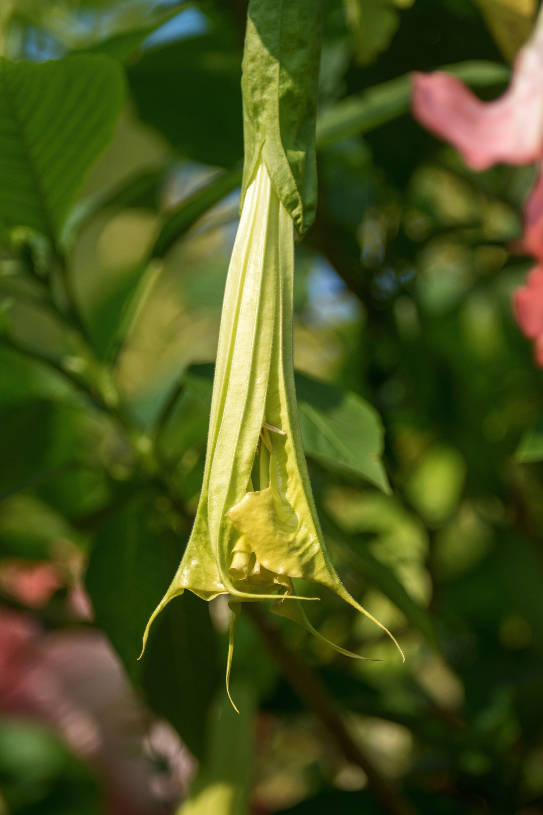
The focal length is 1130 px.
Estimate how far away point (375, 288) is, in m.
0.615
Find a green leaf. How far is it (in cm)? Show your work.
Location: (393, 102)
Edges: (316, 131), (505, 66)
Span in pixels = sqrt((505 - 316)^2 + (131 - 66)^2) = 200 px
Physical span: about 8.6 cm
Distance from the camera = focal length * physical span / span in pixels = 1130 * 8.6 / 200 = 48.6 cm
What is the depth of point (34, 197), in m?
0.468
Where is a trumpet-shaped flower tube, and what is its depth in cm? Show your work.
Location: (262, 429)
Edges: (230, 661), (262, 164)
Span in pixels = sqrt((262 - 230)^2 + (661 - 164)^2) = 498 px
Physical span: about 14.9 cm
Distance from the camera = focal length * physical span / span in pixels = 1130 * 14.9 / 498 = 33.8 cm
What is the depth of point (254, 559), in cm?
33.3
